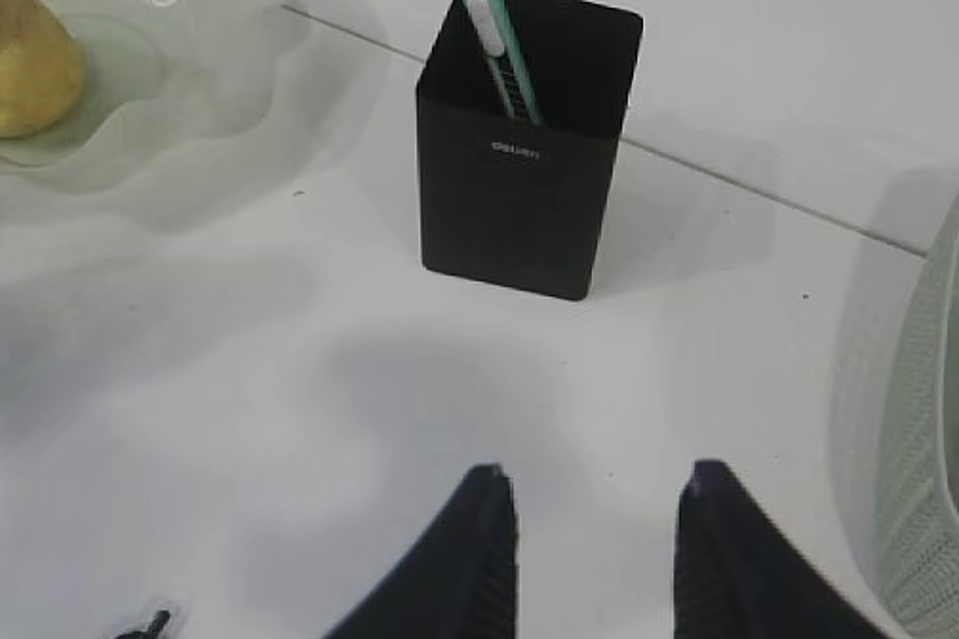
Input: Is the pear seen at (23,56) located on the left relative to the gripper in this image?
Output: Yes
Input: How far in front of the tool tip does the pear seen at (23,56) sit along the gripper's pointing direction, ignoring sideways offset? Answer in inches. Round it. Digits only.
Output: 12
